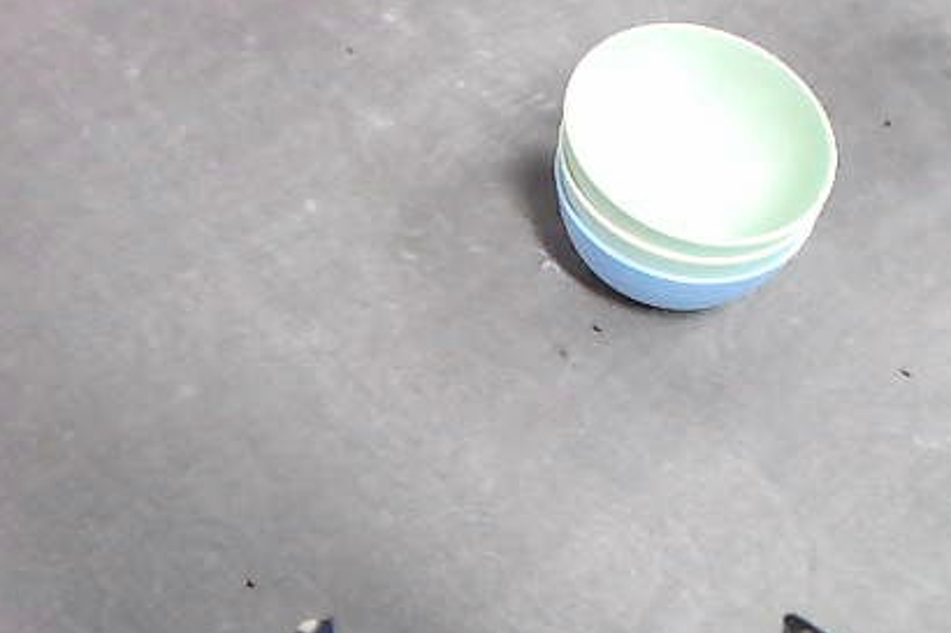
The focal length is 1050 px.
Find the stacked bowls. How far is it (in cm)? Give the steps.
Location: (699, 168)
Edges: (664, 309), (720, 32)
Span in pixels = √((720 - 664)² + (309 - 32)²) = 283 px
Real span ≈ 15.3 cm
Depth = focal length × real span / span in pixels = 1050 × 15.3 / 283 = 56.8 cm
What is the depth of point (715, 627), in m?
0.480
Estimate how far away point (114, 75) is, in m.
0.606
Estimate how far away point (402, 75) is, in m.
0.635
